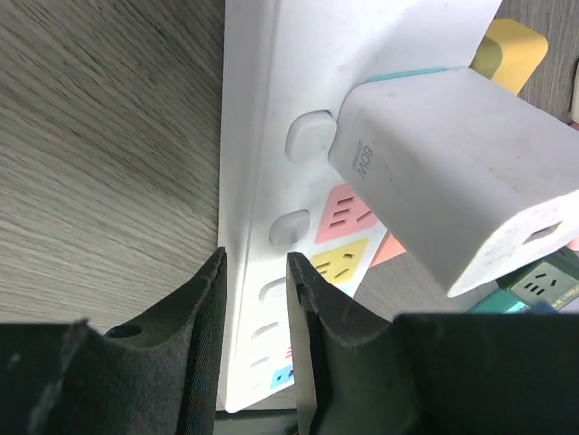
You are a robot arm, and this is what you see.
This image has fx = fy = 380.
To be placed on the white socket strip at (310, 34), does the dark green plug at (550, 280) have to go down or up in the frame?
up

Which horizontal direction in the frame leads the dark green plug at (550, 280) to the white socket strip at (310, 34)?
left

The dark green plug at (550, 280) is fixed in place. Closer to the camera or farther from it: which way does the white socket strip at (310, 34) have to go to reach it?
farther

